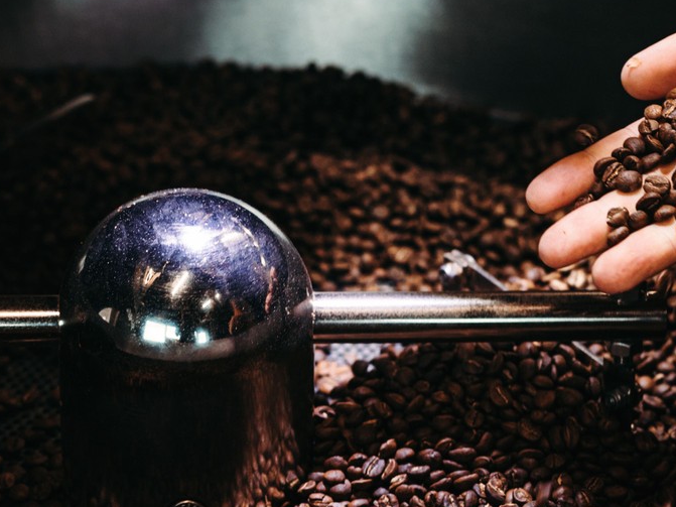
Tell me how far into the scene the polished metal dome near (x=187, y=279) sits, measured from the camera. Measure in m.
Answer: 0.916 m.
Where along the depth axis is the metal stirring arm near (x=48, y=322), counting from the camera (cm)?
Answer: 93.9 cm.
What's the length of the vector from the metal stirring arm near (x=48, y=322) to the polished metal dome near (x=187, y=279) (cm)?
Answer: 5.8 cm.
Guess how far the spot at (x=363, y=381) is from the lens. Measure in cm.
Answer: 104.9 cm.
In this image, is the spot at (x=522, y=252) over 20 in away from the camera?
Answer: Yes.
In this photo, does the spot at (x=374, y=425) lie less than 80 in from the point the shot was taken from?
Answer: Yes.
